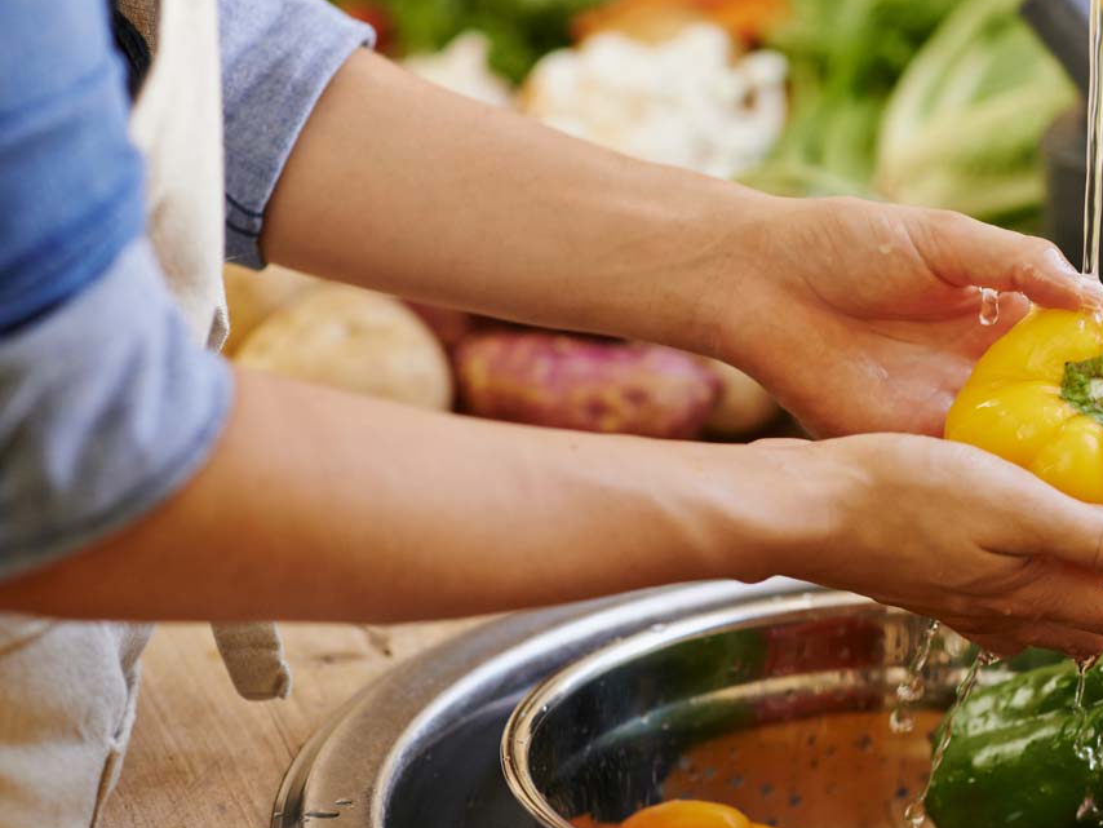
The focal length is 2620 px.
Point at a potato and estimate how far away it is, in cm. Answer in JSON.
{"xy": [584, 382], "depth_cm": 119.0}
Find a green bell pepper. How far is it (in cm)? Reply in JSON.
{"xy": [1072, 758], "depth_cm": 88.9}
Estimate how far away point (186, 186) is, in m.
0.794
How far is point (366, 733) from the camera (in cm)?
91.9
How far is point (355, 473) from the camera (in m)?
0.729
